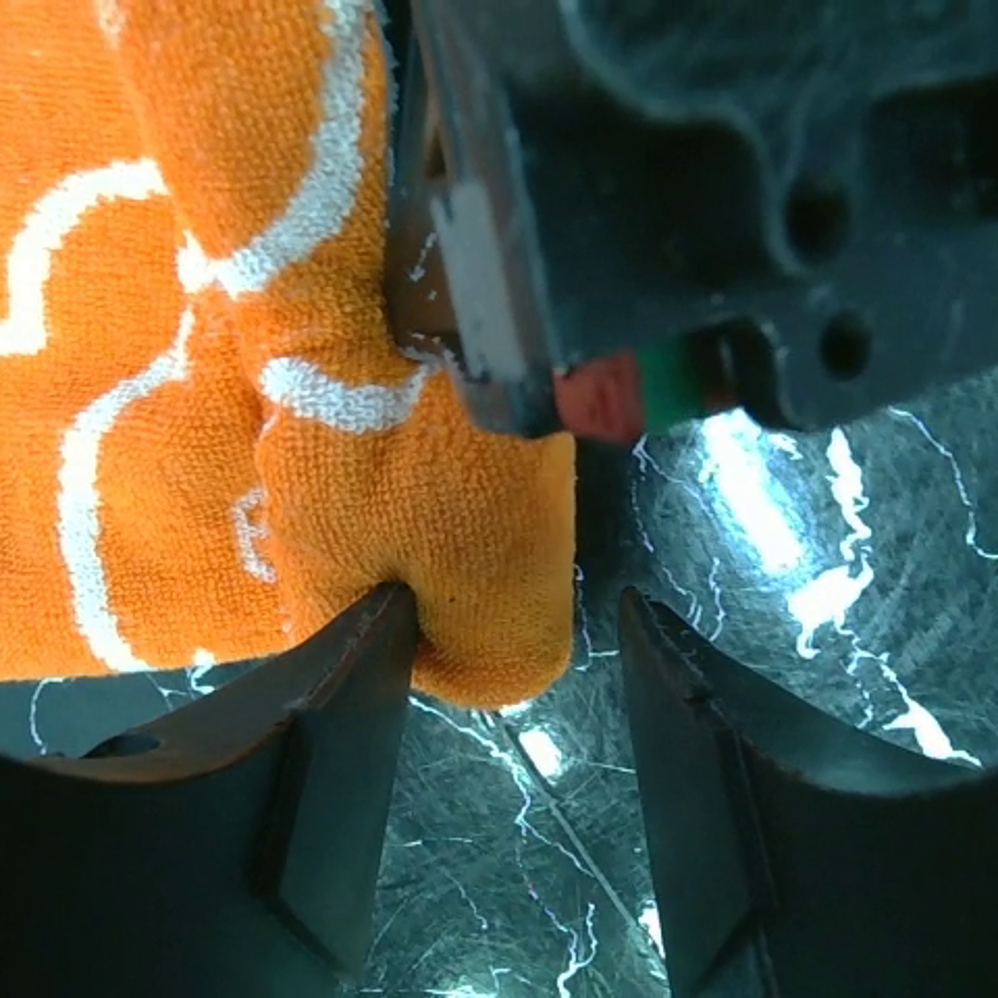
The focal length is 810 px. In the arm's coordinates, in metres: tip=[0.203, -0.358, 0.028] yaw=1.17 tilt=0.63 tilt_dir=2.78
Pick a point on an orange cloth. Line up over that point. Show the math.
Orange cloth: pixel (152, 441)
Where the gripper would land: (512, 611)
Error right in the image ~ -0.064 m
Error up in the image ~ 0.030 m
Image right, in the arm's axes = (cos(yaw), sin(yaw)) = (cos(1.17), sin(1.17)) = (0.390, 0.921)
Image up, in the arm's axes = (-sin(yaw), cos(yaw)) = (-0.921, 0.390)
Move = error right * image right + error up * image up = -0.064 * (0.390, 0.921) + 0.030 * (-0.921, 0.390) = (-0.053, -0.047) m
Goal = tip + move = (0.203, -0.358) + (-0.053, -0.047) = (0.150, -0.405) m
Distance to move = sqrt((-0.053)**2 + (-0.047)**2) = 0.071 m
Already lined up (within 0.02 m)? 0.071 >= 0.02, so no
